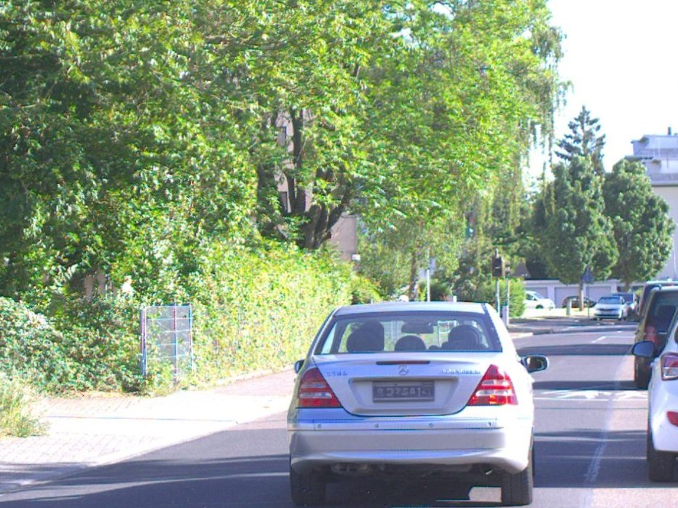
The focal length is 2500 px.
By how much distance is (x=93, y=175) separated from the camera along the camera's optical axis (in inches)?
1380

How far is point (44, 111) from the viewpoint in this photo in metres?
33.6

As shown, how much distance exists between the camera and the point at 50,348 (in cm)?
3647

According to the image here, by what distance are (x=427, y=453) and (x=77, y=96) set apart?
68.3 ft

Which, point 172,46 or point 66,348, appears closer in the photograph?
point 172,46

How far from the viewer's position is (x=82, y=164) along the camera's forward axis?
3504 centimetres

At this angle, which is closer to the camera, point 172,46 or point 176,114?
point 172,46

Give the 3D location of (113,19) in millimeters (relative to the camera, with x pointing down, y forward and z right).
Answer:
(-3201, 34194, -3090)

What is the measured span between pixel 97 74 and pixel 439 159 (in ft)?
93.4

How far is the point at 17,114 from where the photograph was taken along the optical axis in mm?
33347

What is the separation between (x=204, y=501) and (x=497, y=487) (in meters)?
3.46

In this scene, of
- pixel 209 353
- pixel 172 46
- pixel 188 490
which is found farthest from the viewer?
pixel 209 353

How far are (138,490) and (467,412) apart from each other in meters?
5.92

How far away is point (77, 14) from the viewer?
3419cm

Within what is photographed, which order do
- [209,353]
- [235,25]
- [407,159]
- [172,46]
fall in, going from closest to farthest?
[172,46], [235,25], [209,353], [407,159]

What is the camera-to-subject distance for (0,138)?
3338cm

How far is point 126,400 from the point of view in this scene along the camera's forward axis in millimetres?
37201

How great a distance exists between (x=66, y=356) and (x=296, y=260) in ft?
55.6

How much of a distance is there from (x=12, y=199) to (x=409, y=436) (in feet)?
64.2

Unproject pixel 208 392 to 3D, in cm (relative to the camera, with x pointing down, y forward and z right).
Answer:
(222, 4009, -210)

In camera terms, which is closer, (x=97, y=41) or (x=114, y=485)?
(x=114, y=485)

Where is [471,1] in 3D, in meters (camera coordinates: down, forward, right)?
(-5.99, 60.05, 3.17)

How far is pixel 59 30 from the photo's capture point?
33980 millimetres
